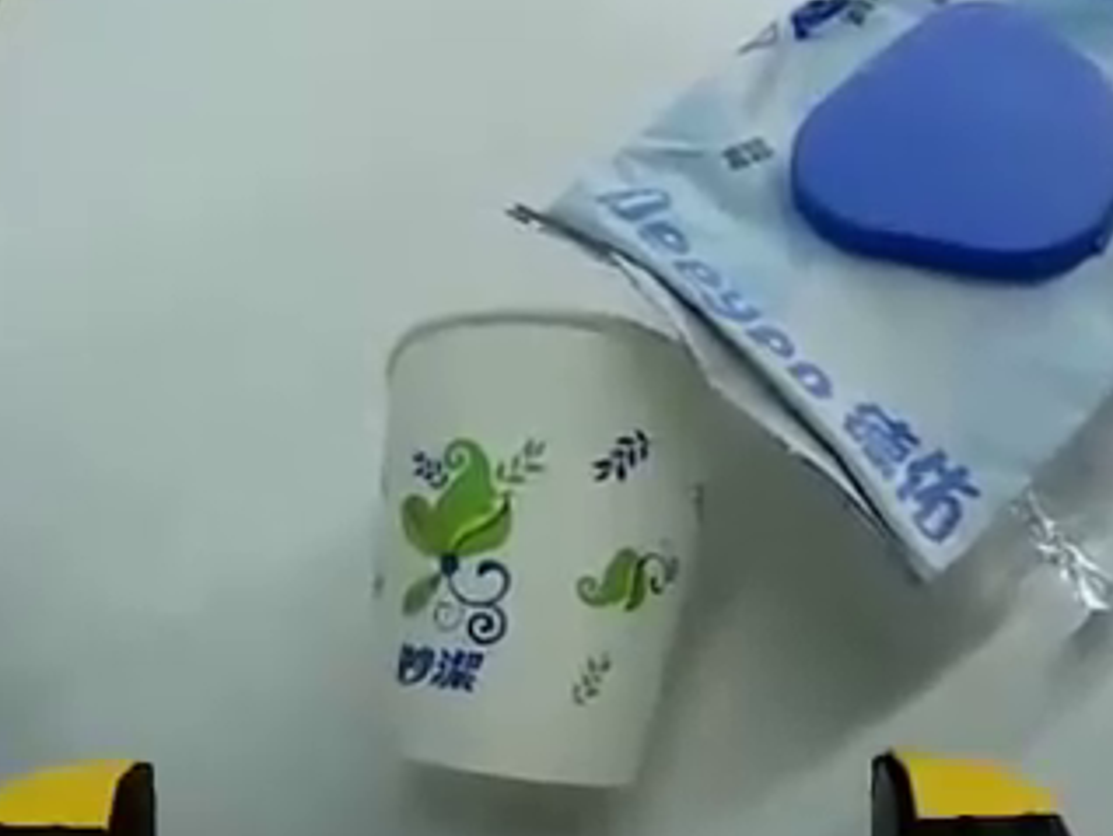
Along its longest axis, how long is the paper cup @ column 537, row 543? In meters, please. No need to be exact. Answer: I make the paper cup @ column 537, row 543 about 0.08 meters.
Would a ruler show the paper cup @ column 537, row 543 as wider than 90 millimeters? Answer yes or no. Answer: no
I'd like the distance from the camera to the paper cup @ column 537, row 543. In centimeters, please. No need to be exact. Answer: About 12 centimeters from the camera.
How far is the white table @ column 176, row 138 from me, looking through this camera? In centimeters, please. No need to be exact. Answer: 29 centimeters, roughly.
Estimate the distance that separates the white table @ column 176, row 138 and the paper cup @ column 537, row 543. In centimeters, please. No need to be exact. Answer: About 28 centimeters apart.
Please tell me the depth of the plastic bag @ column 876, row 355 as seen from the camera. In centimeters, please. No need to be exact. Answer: Depth: 12 centimeters.
